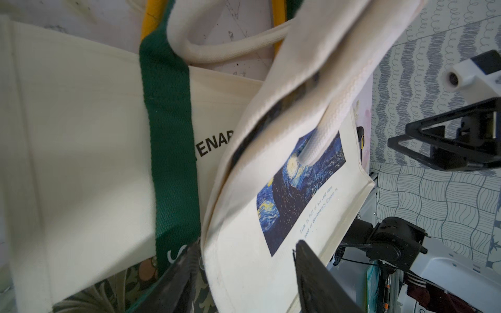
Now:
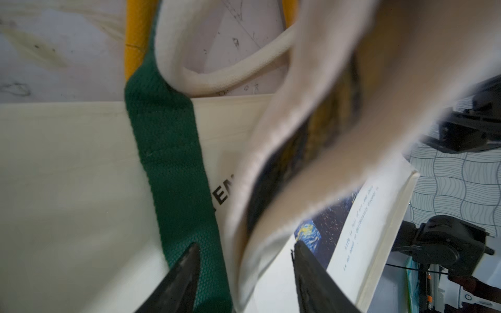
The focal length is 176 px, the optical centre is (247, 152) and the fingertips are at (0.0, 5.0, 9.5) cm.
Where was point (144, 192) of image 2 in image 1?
[144, 125]
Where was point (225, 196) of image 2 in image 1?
[206, 151]
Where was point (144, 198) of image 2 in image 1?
[143, 129]
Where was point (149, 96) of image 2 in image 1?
[158, 54]
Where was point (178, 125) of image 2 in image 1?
[175, 83]
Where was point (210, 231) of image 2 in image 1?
[191, 174]
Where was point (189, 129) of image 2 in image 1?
[184, 89]
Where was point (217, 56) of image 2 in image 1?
[213, 41]
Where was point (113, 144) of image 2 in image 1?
[125, 83]
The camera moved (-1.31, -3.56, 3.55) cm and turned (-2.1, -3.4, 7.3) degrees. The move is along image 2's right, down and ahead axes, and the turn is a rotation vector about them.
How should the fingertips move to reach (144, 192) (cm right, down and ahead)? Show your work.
Match in image 1: (144, 125)
Lens distortion: small
Corrected for the turn = (144, 125) rotated by (2.1, 3.4, -7.3) degrees = (154, 132)
Parallax in y = 132 − 192 = -60 px
Pixels from centre = 132 − 152 = -20 px
Depth = (focal length × move down − pixels from centre × move ahead) / parallax = (176 × (-3.56) − (-20) × 3.55) / (-60) = (-626.56 − (-71)) / (-60) = -555.56 / (-60) = 9.3 cm
Right of the camera = (x − centre x) × depth / focal length = (144 − 247) × 9.3 / 176 = -5.4 cm
Down from the camera = (y − centre y) × depth / focal length = (192 − 152) × 9.3 / 176 = 2.1 cm
Offset = (right, down, depth) − fingertips = (-5.4, 2.1, 9.3) − (0.0, 5.0, 9.5) = (-5.4, -2.9, -0.2) cm
Between the fingers? no
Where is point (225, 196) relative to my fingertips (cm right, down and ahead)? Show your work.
Match in image 1: (206, 151)
Lens distortion: small
Corrected for the turn = (206, 151) rotated by (2.1, 3.4, -7.3) degrees = (217, 149)
Parallax in y = 149 − 196 = -47 px
Pixels from centre = 149 − 152 = -3 px
Depth = (focal length × move down − pixels from centre × move ahead) / parallax = (176 × (-3.56) − (-3) × 3.55) / (-47) = (-626.56 − (-10.65)) / (-47) = -615.91 / (-47) = 13.1 cm
Right of the camera ≈ -1.6 cm
Down from the camera ≈ 3.1 cm
Offset = (right, down, depth) − fingertips = (-1.6, 3.1, 13.1) − (0.0, 5.0, 9.5) = (-1.6, -1.9, 3.6) cm
Between the fingers? no
